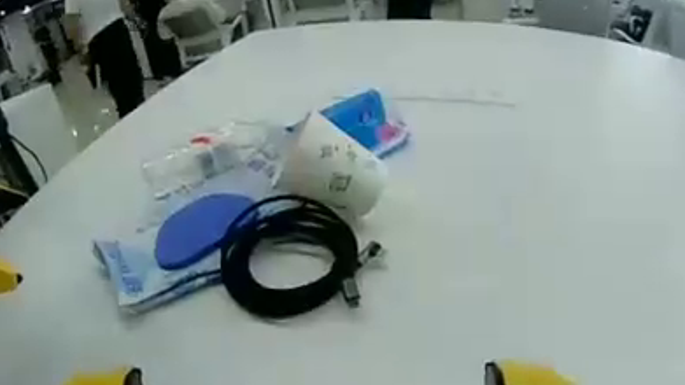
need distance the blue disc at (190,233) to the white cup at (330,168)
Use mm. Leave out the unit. 146
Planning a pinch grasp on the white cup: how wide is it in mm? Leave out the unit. 55
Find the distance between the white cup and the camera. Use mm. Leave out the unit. 288
